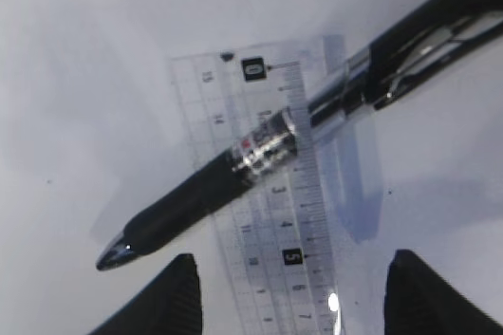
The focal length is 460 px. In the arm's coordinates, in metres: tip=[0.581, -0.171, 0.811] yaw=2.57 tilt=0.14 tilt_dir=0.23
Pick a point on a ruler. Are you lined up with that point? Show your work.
Ruler: pixel (274, 238)
Going straight down, the gripper lands at: (290, 258)
Error right in the image ~ -0.005 m
Error up in the image ~ 0.005 m
Image right, in the arm's axes = (cos(yaw), sin(yaw)) = (cos(2.57), sin(2.57)) = (-0.841, 0.541)
Image up, in the arm's axes = (-sin(yaw), cos(yaw)) = (-0.541, -0.841)
Move = error right * image right + error up * image up = -0.005 * (-0.841, 0.541) + 0.005 * (-0.541, -0.841) = (0.001, -0.007) m
New position = tip + move = (0.581, -0.171) + (0.001, -0.007) = (0.582, -0.178) m
Length of the move = sqrt(0.001**2 + (-0.007)**2) = 0.007 m
Lined up (within 0.02 m)? 0.007 < 0.02, so yes
